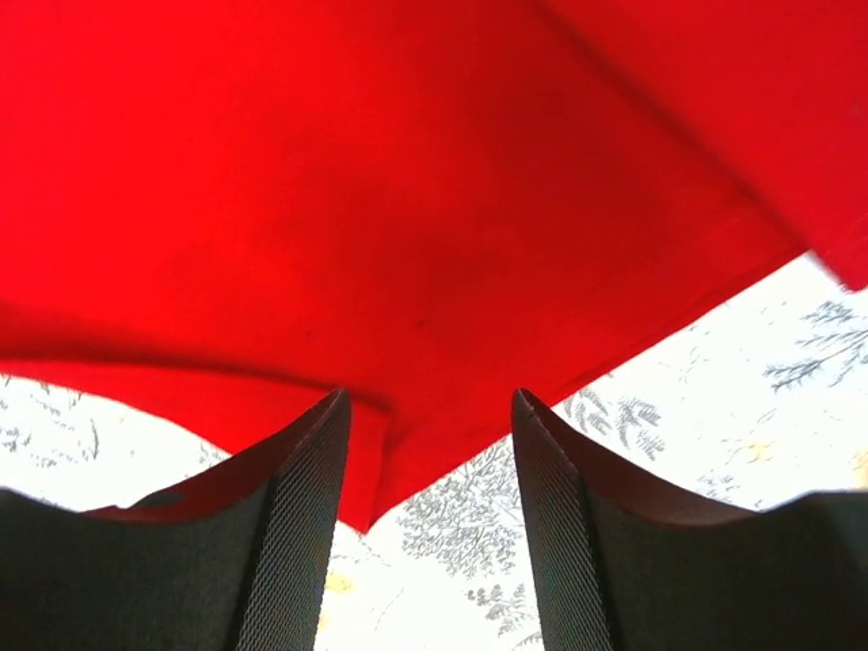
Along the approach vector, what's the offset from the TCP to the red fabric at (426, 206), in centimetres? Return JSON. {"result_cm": 6}
